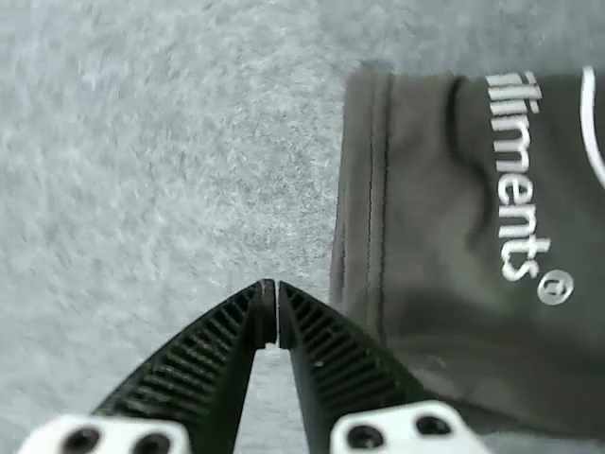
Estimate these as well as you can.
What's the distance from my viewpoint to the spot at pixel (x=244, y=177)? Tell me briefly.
The range from the camera to the spot at pixel (x=244, y=177) is 21 cm.

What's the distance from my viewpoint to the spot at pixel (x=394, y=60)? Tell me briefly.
The range from the camera to the spot at pixel (x=394, y=60) is 18 cm.

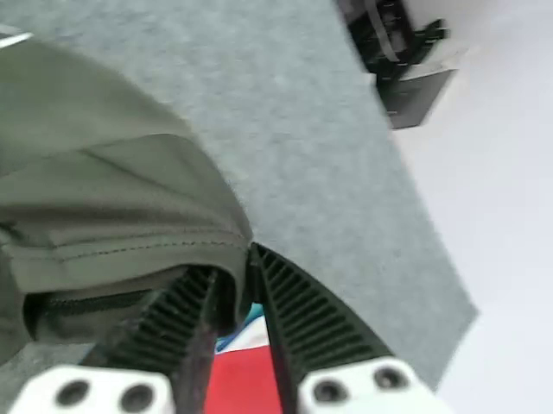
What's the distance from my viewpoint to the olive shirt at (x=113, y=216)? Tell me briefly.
The range from the camera to the olive shirt at (x=113, y=216) is 14 cm.

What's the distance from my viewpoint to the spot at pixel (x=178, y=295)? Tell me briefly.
The range from the camera to the spot at pixel (x=178, y=295) is 11 cm.

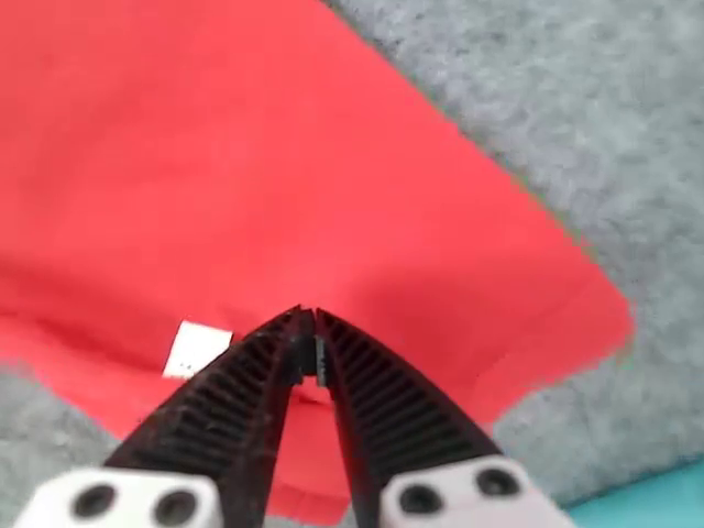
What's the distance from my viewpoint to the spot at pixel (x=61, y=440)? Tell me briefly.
The range from the camera to the spot at pixel (x=61, y=440) is 18 cm.

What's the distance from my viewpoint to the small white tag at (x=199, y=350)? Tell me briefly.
The range from the camera to the small white tag at (x=199, y=350) is 16 cm.

